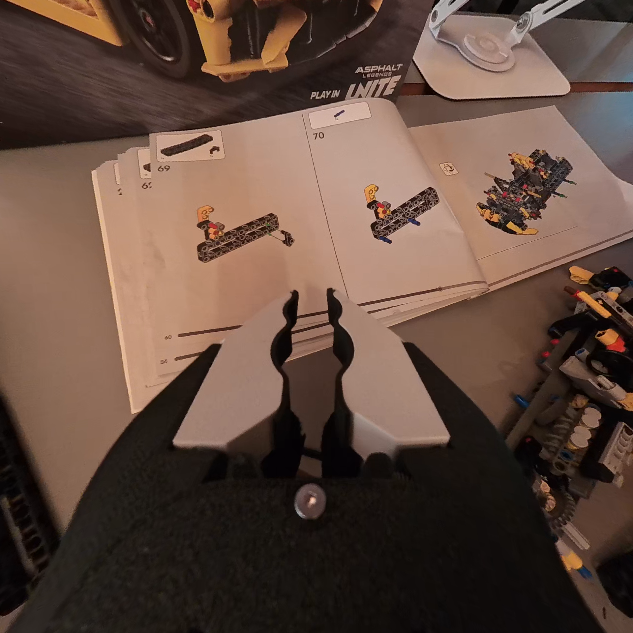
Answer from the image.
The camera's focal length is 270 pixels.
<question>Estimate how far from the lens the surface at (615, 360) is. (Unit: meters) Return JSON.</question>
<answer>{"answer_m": 0.179}</answer>
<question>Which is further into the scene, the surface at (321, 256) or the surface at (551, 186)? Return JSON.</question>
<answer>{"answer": "surface at (551, 186)"}</answer>
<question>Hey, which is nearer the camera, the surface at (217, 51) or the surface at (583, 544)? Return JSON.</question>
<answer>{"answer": "surface at (583, 544)"}</answer>
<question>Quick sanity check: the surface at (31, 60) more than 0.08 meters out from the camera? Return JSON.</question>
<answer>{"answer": true}</answer>
